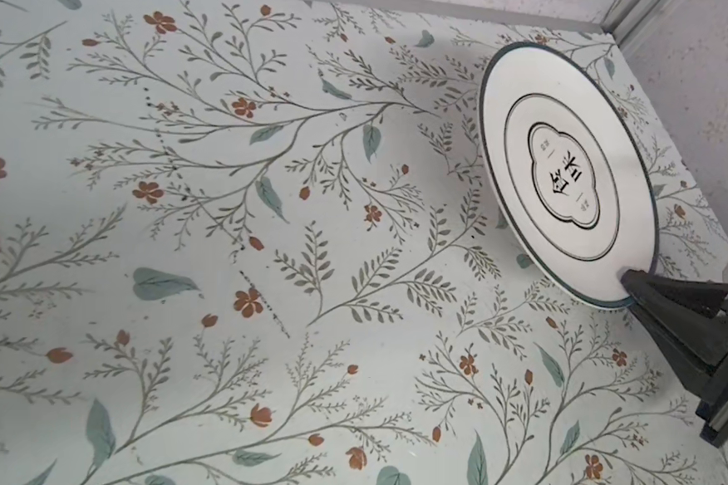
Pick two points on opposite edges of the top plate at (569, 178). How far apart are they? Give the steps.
Actual size ≈ 18.0 cm
Edges: (512, 45), (624, 306)
Size in the image = √((624 − 512)² + (306 − 45)²) = 284 px
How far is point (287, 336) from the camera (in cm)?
31.4
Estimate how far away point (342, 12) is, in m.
0.453
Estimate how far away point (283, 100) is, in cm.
38.7
